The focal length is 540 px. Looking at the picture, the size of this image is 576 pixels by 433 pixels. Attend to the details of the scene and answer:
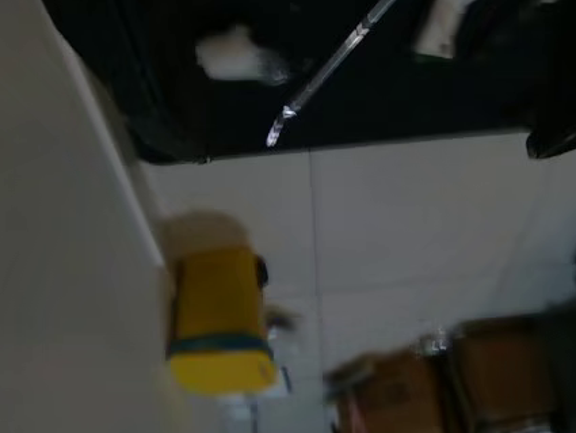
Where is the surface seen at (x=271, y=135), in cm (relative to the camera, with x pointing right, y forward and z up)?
(-3.0, 100.4, 15.2)

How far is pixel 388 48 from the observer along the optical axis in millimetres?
882

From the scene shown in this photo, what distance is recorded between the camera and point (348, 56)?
88.8cm

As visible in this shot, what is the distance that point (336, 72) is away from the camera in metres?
0.912

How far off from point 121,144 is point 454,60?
1.927ft

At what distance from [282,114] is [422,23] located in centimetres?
28.4

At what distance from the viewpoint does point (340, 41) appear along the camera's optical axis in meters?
0.868

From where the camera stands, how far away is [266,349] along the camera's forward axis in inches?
43.75

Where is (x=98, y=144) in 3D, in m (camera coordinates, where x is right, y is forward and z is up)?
(-0.300, 0.874, 0.115)

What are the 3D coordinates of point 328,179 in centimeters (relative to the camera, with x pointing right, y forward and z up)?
(8.4, 111.9, 7.8)

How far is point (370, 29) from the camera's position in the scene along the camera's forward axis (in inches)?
33.61

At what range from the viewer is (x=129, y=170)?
0.977 m

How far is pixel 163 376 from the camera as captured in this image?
1090mm

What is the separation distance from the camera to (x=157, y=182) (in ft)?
3.576
